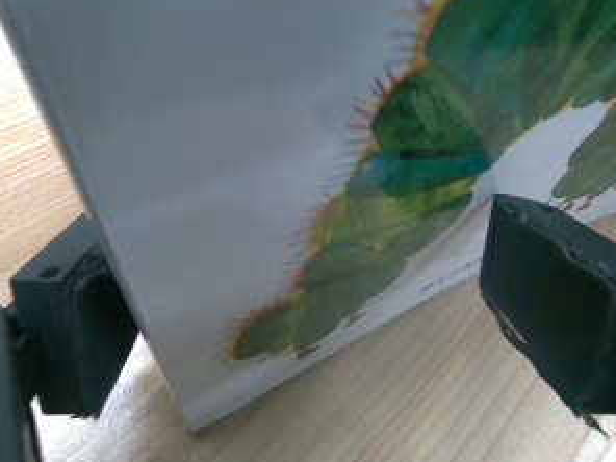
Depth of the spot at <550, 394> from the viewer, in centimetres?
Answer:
about 13.0 centimetres
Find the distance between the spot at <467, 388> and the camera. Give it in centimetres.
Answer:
about 12.7 centimetres
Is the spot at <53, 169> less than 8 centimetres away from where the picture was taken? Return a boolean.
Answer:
false
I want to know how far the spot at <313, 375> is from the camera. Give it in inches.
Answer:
about 4.8 inches
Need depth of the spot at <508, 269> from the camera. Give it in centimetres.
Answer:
about 8.4 centimetres
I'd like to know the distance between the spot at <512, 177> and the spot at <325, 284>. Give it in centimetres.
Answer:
about 4.3 centimetres
